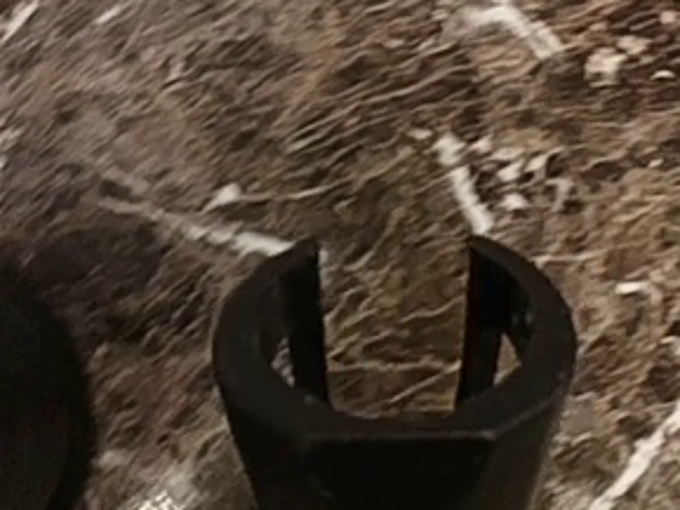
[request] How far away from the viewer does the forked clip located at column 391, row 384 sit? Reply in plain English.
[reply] The scene depth at the forked clip located at column 391, row 384 is 25.9 cm.
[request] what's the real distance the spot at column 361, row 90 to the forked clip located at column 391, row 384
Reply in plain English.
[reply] The distance separating the spot at column 361, row 90 and the forked clip located at column 391, row 384 is roughly 10.4 cm.
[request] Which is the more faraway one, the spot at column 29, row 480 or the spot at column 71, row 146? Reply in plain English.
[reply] Of the spot at column 29, row 480 and the spot at column 71, row 146, the one farther from the camera is the spot at column 71, row 146.
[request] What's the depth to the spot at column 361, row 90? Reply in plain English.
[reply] The camera's distance to the spot at column 361, row 90 comes out to 28.4 cm.
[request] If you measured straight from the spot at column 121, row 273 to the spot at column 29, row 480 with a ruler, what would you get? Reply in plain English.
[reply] The direct distance between the spot at column 121, row 273 and the spot at column 29, row 480 works out to 7.9 cm.
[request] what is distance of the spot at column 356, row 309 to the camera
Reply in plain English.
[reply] From the lens, the spot at column 356, row 309 is about 26.6 cm away.
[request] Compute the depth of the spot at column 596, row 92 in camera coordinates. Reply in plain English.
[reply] Measured from the camera, the spot at column 596, row 92 is 27.5 cm away.
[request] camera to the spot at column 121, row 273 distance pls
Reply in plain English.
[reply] The spot at column 121, row 273 has a depth from the camera of 27.7 cm.
